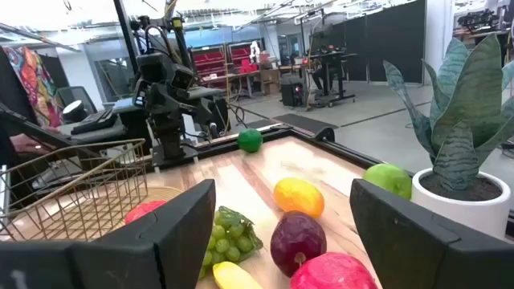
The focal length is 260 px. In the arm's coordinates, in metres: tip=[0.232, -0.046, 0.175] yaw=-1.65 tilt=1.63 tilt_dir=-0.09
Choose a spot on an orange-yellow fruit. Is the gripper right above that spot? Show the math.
Orange-yellow fruit: at (297, 195)
Where the gripper would land: below the image
Gap right in the image ≈ 0.025 m
Gap up in the image ≈ 0.258 m
Image right, in the arm's axes = (cos(yaw), sin(yaw)) = (cos(-1.65), sin(-1.65)) = (-0.079, -0.997)
Image up, in the arm's axes = (-sin(yaw), cos(yaw)) = (0.997, -0.079)
Move = gap right × image right + gap up × image up = 0.025 × (-0.079, -0.997) + 0.258 × (0.997, -0.079) = (0.255, -0.045) m
New position = tip + move = (0.232, -0.046) + (0.255, -0.045) = (0.487, -0.091) m
Distance to move = √(0.255² + (-0.045)²) = 0.259 m
Lined up (within 0.02 m)? 0.259 ≥ 0.02, so no
